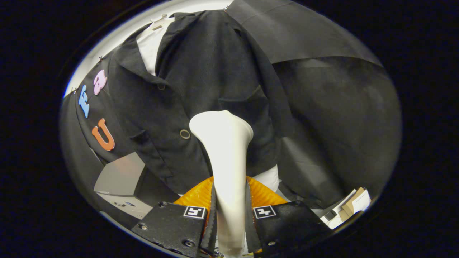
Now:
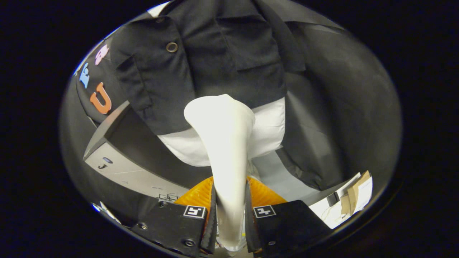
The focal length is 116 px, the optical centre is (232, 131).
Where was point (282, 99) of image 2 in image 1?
[276, 164]
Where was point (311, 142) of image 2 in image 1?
[307, 174]
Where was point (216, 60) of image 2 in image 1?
hidden
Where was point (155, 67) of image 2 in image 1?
[166, 148]
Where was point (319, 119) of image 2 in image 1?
[312, 155]
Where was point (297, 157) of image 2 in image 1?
[296, 188]
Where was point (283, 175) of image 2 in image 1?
hidden
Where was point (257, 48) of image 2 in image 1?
[255, 133]
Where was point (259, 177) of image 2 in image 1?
hidden
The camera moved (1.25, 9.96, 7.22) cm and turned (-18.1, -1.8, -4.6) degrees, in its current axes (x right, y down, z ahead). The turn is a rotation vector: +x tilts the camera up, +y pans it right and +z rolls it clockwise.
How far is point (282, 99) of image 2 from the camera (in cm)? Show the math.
In image 1: (276, 164)
Lens distortion: too large to triangulate
Depth by eye ≈ 22.8 cm
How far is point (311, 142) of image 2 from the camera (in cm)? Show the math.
In image 1: (307, 174)
Lens distortion: too large to triangulate
Depth by eye ≈ 62.2 cm
